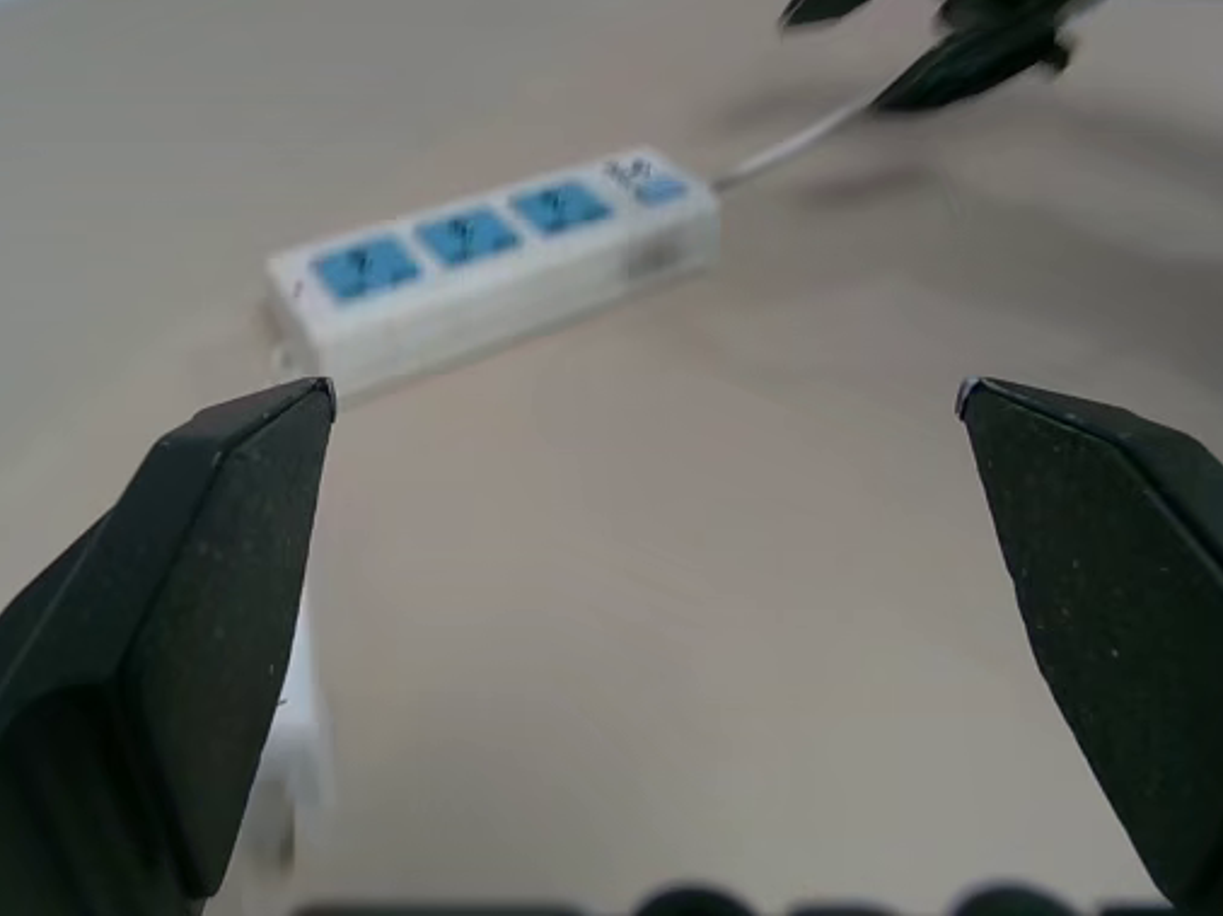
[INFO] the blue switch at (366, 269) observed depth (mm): 354
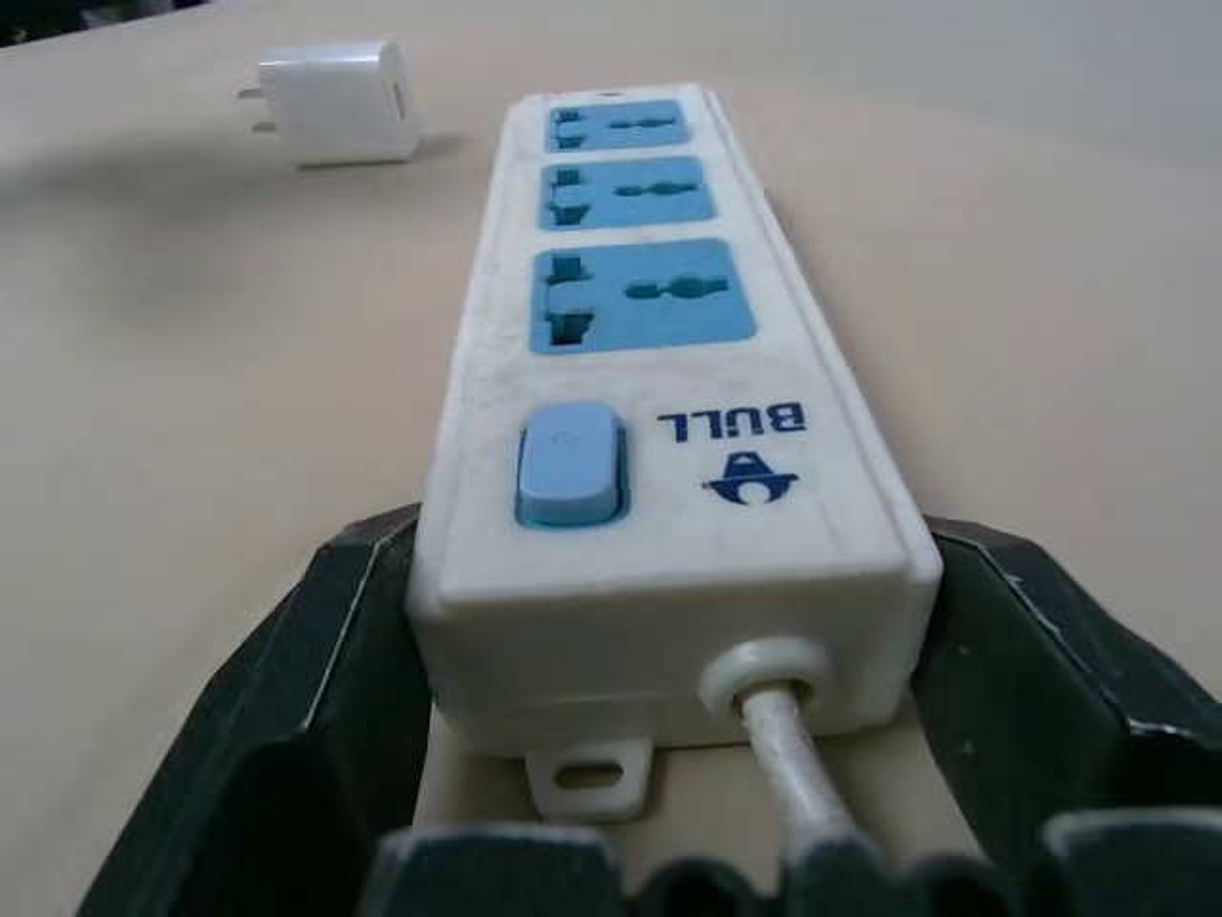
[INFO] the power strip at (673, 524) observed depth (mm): 81
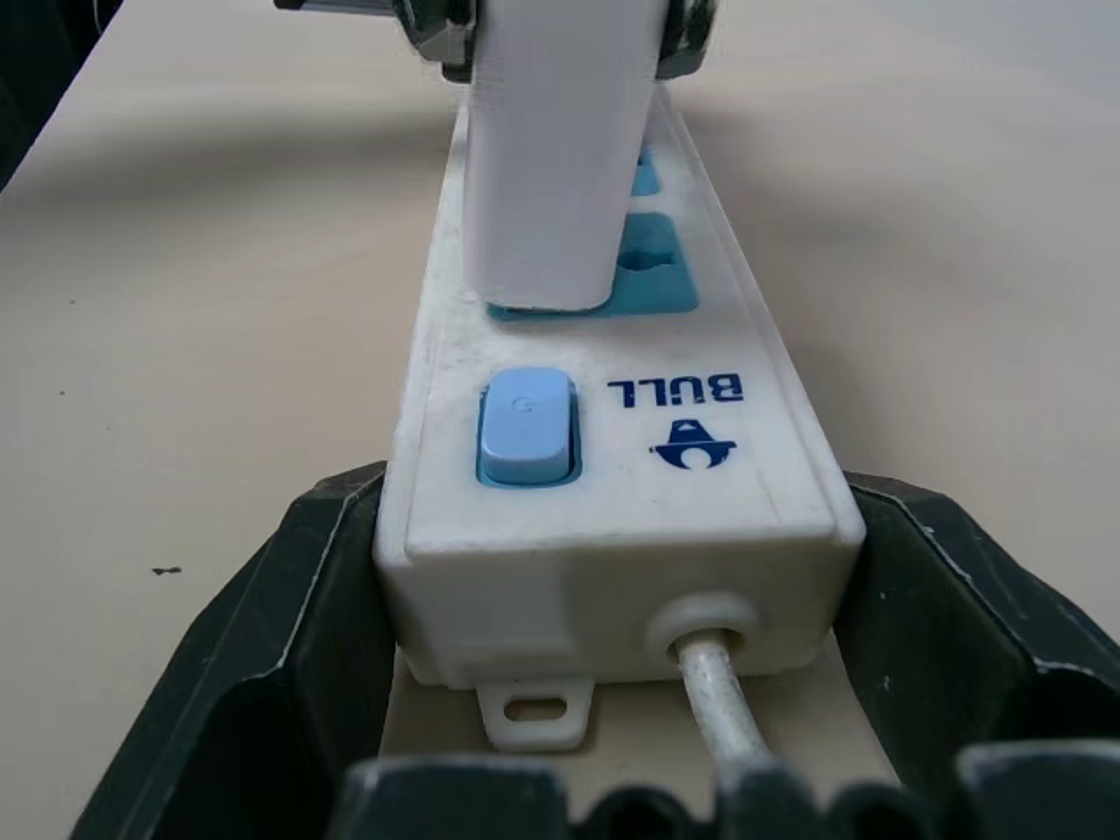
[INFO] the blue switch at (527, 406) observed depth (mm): 84
